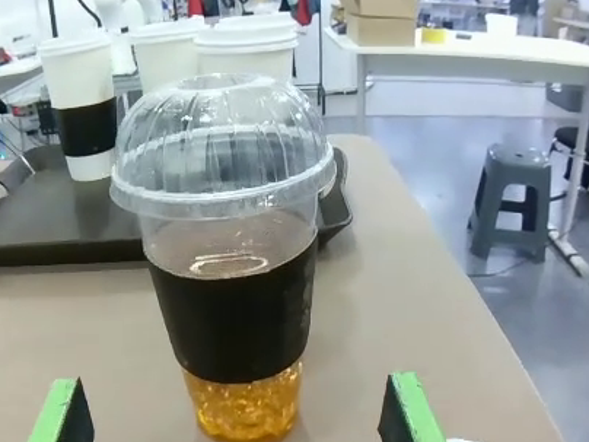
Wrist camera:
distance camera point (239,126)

~18.7 centimetres

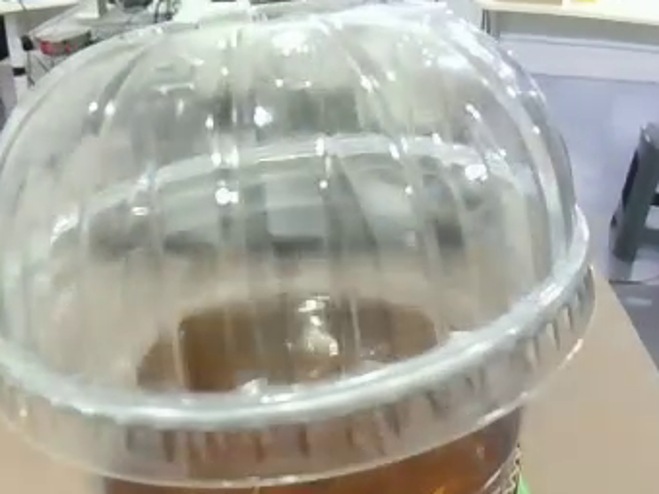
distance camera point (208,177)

~8.3 centimetres

